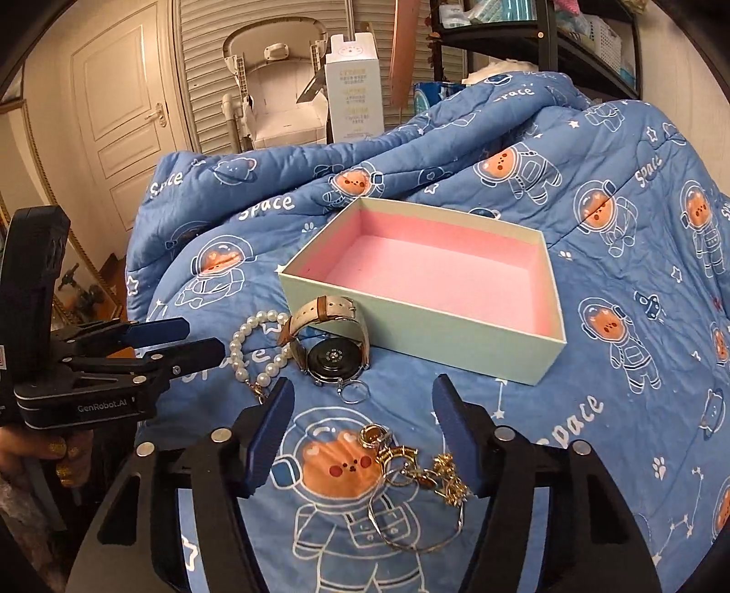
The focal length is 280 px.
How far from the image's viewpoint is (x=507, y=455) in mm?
62

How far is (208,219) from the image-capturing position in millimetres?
304

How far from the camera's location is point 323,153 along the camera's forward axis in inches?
13.13

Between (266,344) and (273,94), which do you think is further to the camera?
(273,94)

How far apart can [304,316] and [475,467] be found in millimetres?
125

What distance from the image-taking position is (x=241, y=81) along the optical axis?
829 millimetres

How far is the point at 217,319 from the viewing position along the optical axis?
22.0cm

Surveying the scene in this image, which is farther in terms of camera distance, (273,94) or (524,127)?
(273,94)

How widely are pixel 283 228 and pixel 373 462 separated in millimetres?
268

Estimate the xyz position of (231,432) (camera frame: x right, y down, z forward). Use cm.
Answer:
(-4.1, 3.8, 7.3)

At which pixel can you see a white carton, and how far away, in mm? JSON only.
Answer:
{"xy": [353, 91], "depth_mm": 460}

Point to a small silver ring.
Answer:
(353,392)

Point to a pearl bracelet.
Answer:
(256,346)

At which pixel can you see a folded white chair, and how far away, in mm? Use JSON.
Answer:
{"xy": [273, 91], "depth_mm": 971}

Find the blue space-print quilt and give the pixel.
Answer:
[615,365]

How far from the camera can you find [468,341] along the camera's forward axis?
6.48 inches

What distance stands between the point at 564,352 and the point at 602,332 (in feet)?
0.20

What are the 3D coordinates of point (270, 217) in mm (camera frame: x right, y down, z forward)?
(-114, -109, 313)

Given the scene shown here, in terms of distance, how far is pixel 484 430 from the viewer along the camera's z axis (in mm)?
75

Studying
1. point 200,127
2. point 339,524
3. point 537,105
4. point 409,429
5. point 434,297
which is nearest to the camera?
point 339,524

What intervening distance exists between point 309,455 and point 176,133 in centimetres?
214.4

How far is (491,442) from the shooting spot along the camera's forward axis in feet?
0.23
